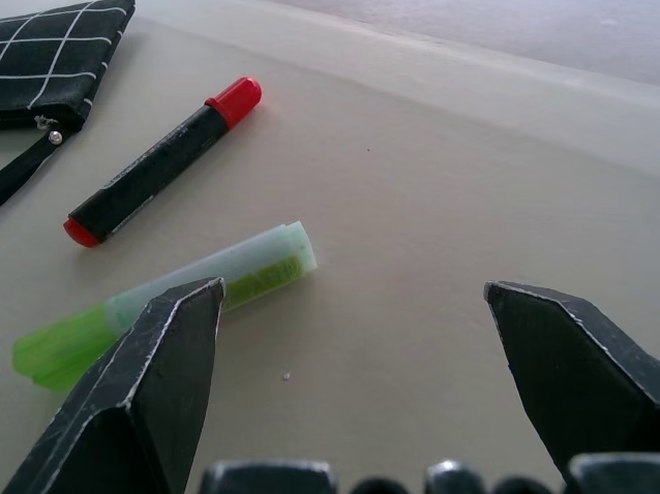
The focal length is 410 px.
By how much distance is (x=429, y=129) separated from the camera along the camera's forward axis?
0.633 feet

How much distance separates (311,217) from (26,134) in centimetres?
18.4

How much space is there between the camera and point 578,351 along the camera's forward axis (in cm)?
6.9

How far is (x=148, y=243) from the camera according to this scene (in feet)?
0.59

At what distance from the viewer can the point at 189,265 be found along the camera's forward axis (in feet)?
0.51

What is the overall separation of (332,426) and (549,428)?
0.07 m

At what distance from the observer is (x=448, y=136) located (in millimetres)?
189

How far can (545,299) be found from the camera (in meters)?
0.08

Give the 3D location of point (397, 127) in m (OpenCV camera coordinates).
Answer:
(0.033, -0.057, 0.196)

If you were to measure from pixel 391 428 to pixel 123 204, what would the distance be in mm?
146

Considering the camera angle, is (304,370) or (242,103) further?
(242,103)

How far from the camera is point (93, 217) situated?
177 millimetres

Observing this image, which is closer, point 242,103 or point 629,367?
point 629,367

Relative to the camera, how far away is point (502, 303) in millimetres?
97

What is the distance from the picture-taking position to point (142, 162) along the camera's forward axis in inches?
7.42

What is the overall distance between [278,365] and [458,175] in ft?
0.36

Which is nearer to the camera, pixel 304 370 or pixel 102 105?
pixel 304 370

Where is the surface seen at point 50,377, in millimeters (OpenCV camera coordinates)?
(-98, 46, 141)

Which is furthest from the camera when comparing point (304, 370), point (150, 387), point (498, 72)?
point (498, 72)

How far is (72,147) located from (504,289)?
23.2 cm

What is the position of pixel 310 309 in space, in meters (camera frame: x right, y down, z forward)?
(-0.007, 0.023, 0.150)

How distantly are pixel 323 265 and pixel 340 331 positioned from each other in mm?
28

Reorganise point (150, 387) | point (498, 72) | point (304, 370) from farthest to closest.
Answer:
point (498, 72) → point (304, 370) → point (150, 387)
